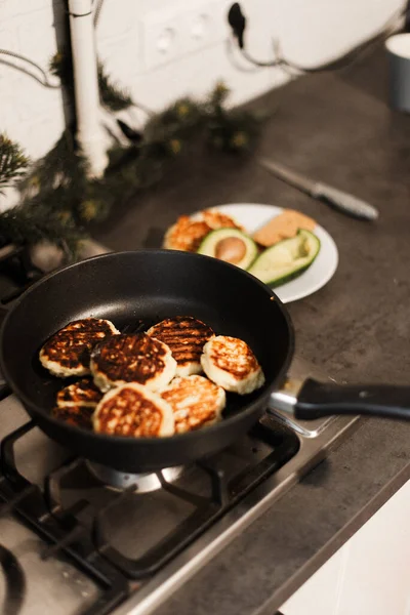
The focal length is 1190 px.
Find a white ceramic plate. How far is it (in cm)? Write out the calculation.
Pixel: (316, 268)
Endpoints: (233, 203), (326, 283)
Size in the image = √((326 − 233)² + (283 − 203)²) = 123 px
True size ≈ 15.2 cm
Distance = focal length × true size / size in the image = 1190 × 15.2 / 123 = 147.1 cm
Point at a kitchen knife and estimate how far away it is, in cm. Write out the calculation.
Pixel: (323, 192)
Endpoints: (258, 161), (377, 217)
Size in the image = √((377 − 258)² + (217 − 161)²) = 132 px
True size ≈ 17.6 cm
Distance = focal length × true size / size in the image = 1190 × 17.6 / 132 = 158.7 cm
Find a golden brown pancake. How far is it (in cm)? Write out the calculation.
Pixel: (132, 362)
Endpoints: (91, 362), (175, 362)
Size in the image = 175 − 91 = 84 px
True size ≈ 8.4 cm
Distance = focal length × true size / size in the image = 1190 × 8.4 / 84 = 119.0 cm
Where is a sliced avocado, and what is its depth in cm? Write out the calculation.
Pixel: (286, 258)
Endpoints: (255, 277), (318, 239)
Size in the image = √((318 − 255)² + (277 − 239)²) = 74 px
True size ≈ 8.9 cm
Distance = focal length × true size / size in the image = 1190 × 8.9 / 74 = 143.1 cm
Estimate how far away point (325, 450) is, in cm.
122.6
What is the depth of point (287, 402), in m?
1.136
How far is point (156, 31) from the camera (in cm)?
158.1
